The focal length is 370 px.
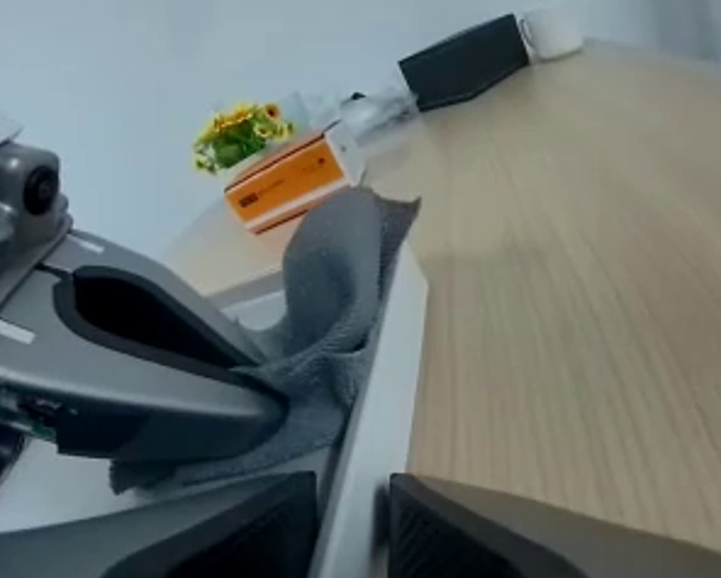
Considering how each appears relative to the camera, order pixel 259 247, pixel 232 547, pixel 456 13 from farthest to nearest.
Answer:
pixel 456 13, pixel 259 247, pixel 232 547

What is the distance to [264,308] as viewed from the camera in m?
0.244

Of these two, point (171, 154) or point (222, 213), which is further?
point (171, 154)

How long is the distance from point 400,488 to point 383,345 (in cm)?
5.4

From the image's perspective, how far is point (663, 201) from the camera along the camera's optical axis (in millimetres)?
163

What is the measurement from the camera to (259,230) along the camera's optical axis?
463mm

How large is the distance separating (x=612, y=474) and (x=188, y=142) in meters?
1.121

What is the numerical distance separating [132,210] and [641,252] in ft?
4.401

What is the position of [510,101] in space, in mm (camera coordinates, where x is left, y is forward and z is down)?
(-195, 433, -246)

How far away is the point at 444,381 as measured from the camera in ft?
0.495

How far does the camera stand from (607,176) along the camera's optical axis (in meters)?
0.205

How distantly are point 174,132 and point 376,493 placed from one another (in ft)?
3.608

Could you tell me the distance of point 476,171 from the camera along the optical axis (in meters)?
0.304

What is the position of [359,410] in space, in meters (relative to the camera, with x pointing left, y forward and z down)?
(0.000, 0.111, 0.038)

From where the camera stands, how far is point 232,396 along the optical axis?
11.8cm

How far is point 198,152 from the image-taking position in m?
0.656

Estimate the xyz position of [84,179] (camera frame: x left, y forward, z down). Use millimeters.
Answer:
(947, 1065, -382)

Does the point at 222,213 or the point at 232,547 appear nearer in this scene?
the point at 232,547

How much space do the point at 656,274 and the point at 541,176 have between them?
133 millimetres

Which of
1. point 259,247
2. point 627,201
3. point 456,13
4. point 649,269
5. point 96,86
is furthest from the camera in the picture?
point 96,86

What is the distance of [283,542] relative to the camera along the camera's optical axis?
0.273 ft

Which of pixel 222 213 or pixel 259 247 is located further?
pixel 222 213

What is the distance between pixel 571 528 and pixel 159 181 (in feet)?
4.044
